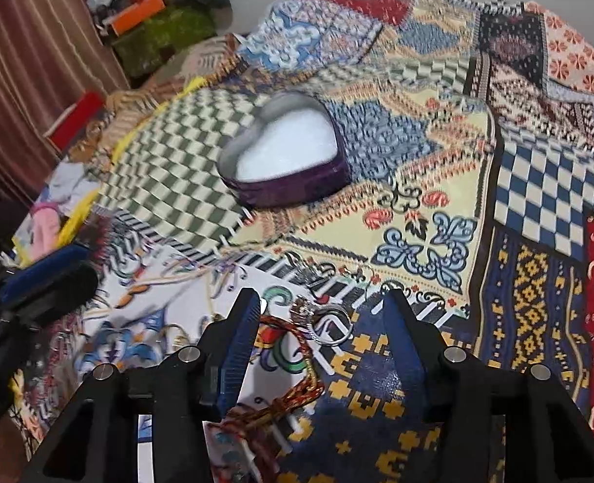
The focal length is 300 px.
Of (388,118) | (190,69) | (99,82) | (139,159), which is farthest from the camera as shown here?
(99,82)

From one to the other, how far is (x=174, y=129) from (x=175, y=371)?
290 mm

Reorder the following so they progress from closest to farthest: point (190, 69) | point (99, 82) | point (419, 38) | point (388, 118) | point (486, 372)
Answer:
1. point (486, 372)
2. point (388, 118)
3. point (419, 38)
4. point (190, 69)
5. point (99, 82)

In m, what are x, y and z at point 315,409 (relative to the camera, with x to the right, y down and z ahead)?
(0.007, 0.071, 0.113)

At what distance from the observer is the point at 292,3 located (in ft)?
1.416

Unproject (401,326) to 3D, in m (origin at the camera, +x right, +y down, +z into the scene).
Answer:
(0.034, 0.028, 0.092)

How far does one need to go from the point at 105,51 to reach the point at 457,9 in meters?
1.750

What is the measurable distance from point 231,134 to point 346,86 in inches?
4.91

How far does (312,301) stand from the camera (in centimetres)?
14.9

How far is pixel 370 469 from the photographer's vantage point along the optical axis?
0.089 meters

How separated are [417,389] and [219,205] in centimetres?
21.2

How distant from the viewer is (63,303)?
95 mm

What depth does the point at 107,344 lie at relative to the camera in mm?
153

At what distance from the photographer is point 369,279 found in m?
0.145

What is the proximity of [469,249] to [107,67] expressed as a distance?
1923mm

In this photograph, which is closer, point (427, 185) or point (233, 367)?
point (233, 367)

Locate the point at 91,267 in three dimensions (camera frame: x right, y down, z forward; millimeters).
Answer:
(-88, 12, 108)

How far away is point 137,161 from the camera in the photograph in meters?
0.297

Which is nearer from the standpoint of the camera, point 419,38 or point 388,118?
point 388,118

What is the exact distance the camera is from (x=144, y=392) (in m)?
0.069

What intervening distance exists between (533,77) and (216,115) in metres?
0.484

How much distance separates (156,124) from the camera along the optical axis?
313mm
